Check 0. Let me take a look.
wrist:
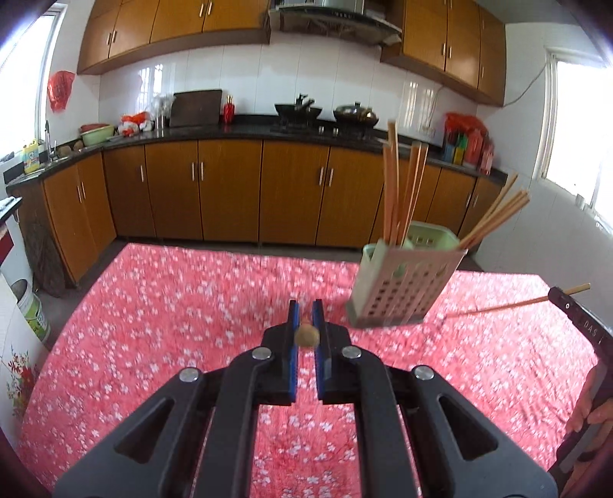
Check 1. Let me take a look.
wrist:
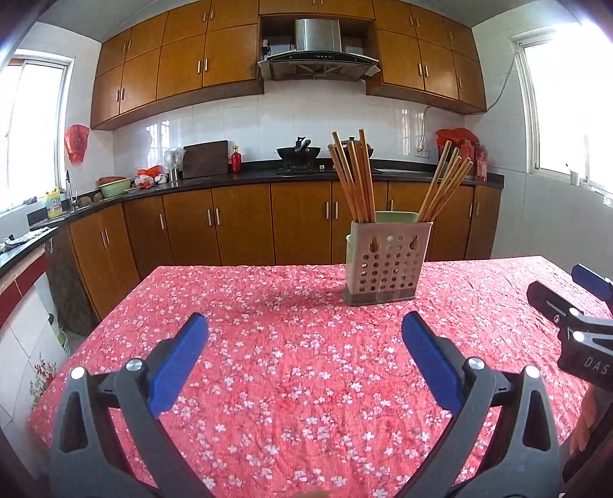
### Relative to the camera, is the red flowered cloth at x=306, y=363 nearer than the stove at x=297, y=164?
Yes

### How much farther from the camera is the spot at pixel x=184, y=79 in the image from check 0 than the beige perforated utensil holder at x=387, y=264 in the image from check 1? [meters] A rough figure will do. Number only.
0.96

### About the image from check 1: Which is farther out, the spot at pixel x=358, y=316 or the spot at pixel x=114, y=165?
spot at pixel x=114, y=165

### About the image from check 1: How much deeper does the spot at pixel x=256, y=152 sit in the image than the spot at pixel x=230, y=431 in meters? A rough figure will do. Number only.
1.66

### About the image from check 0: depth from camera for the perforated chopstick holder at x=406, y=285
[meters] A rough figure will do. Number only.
0.28

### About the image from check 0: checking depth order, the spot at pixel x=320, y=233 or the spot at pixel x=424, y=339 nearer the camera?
spot at pixel x=424, y=339

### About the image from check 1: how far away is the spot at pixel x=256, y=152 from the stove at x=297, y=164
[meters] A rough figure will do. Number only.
0.48

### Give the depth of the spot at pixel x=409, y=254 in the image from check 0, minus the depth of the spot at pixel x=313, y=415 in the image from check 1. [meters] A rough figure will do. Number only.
0.05

